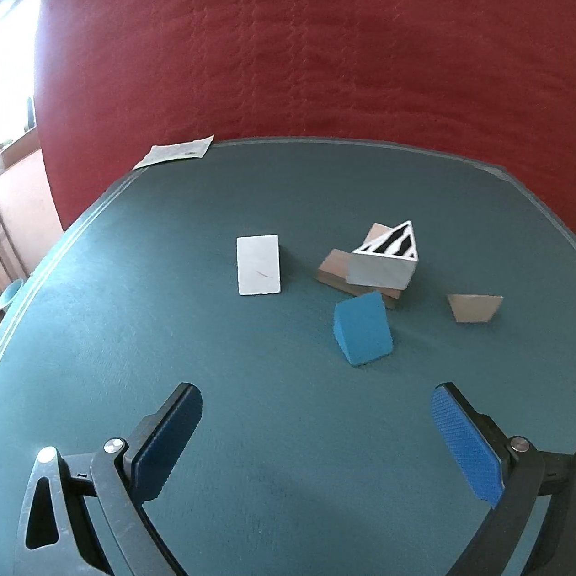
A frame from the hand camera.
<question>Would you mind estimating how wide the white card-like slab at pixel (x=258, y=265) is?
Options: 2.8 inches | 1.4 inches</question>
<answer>1.4 inches</answer>
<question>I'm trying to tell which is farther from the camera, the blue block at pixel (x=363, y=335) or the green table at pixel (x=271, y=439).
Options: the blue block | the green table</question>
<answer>the blue block</answer>
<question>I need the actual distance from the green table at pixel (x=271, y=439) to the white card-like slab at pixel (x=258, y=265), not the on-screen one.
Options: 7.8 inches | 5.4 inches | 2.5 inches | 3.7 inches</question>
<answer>5.4 inches</answer>
